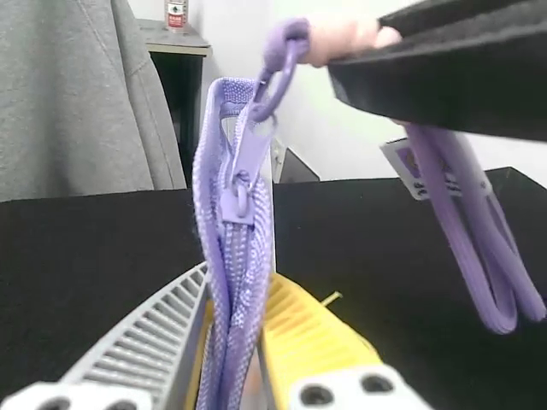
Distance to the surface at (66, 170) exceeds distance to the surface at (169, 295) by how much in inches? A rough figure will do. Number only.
15
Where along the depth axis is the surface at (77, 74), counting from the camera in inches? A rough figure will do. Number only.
17
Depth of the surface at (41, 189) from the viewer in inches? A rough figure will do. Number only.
19
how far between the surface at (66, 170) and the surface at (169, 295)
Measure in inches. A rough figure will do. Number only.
17
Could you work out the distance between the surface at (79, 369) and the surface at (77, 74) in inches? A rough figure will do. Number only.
17
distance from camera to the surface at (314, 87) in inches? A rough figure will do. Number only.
56
